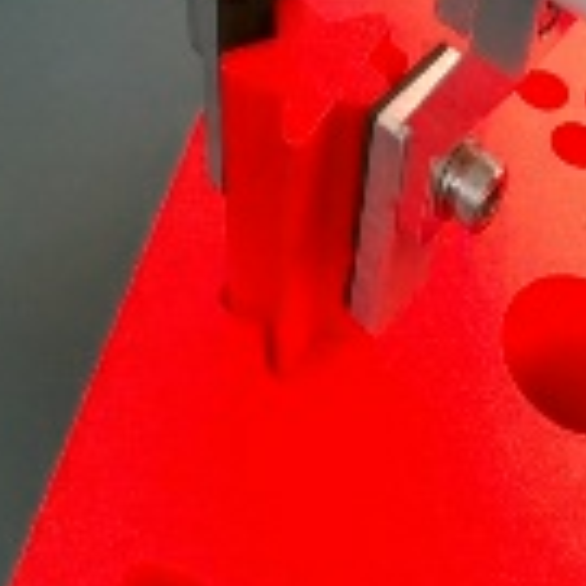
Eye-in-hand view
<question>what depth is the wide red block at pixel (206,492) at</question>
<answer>0.136m</answer>
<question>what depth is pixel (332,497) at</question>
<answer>0.136m</answer>
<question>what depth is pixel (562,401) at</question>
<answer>0.182m</answer>
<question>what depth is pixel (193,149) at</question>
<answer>0.191m</answer>
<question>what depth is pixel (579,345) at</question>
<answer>0.175m</answer>
